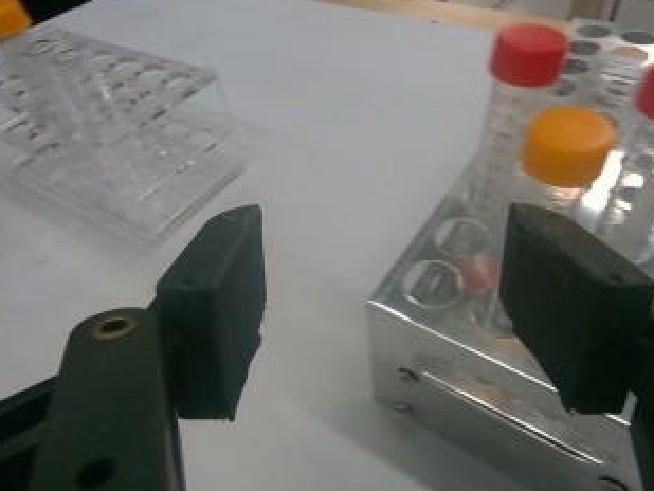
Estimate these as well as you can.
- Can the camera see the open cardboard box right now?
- No.
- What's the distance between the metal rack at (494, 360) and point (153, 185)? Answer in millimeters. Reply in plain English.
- About 207 millimetres, straight-line.
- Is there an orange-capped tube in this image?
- Yes.
